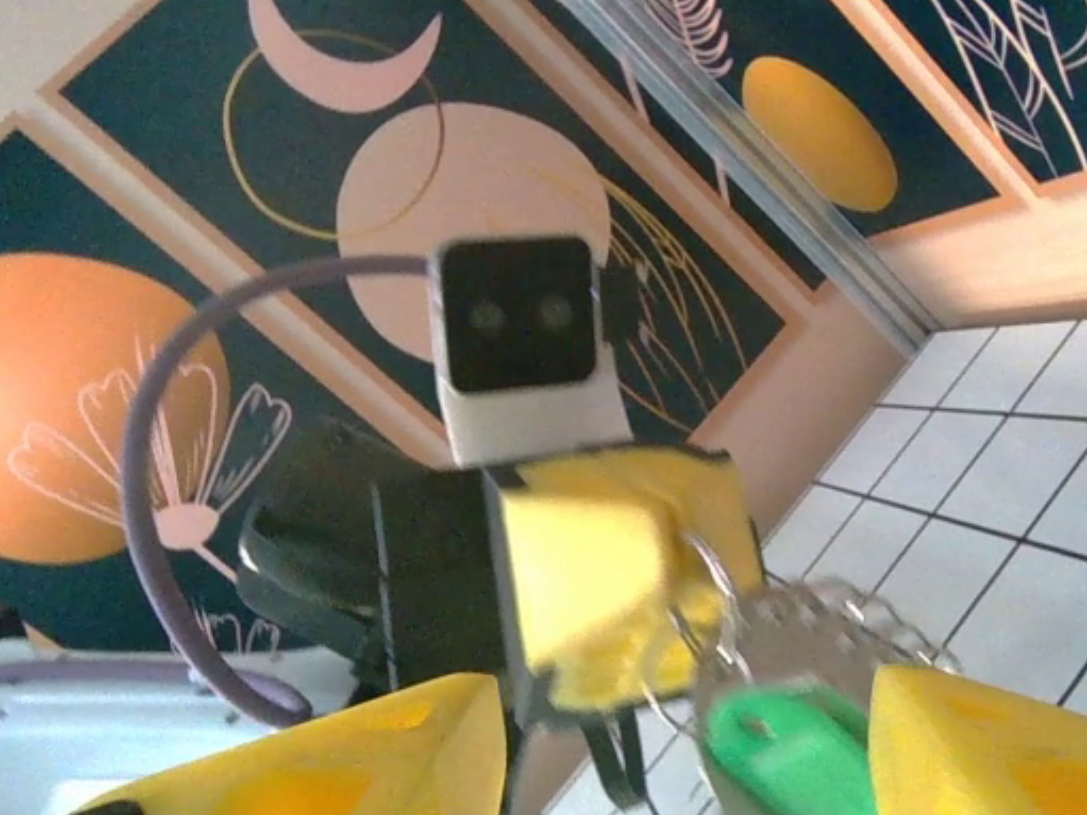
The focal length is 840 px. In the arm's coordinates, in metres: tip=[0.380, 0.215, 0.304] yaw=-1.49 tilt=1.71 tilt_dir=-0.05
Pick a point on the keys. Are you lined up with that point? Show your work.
Keys: at (794, 752)
Spot straight below the gripper: below the image
Offset right in the image ≈ -0.008 m
Offset up in the image ≈ 0.031 m
Image right, in the arm's axes = (cos(yaw), sin(yaw)) = (cos(-1.49), sin(-1.49)) = (0.081, -0.997)
Image up, in the arm's axes = (-sin(yaw), cos(yaw)) = (0.997, 0.081)
Move = offset right × image right + offset up × image up = -0.008 × (0.081, -0.997) + 0.031 × (0.997, 0.081) = (0.030, 0.010) m
Goal = tip + move = (0.380, 0.215) + (0.030, 0.010) = (0.410, 0.225) m
Distance to move = √(0.030² + 0.010²) = 0.032 m
Lined up (within 0.02 m)? 0.032 ≥ 0.02, so no
